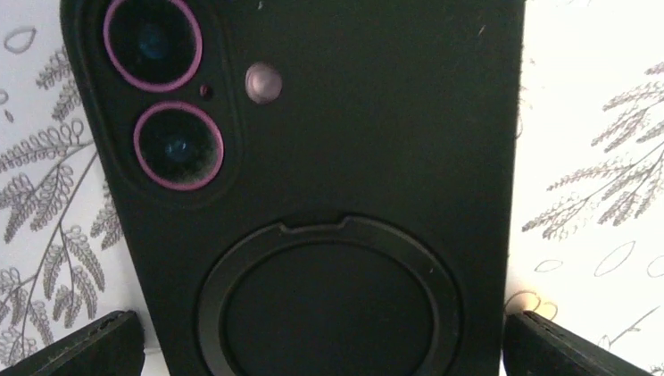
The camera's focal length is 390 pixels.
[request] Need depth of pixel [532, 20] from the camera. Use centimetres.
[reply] 7.3
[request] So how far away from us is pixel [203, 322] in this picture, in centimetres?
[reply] 8.2
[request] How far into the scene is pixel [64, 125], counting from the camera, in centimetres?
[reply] 7.6
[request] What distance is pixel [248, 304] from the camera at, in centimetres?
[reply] 8.1
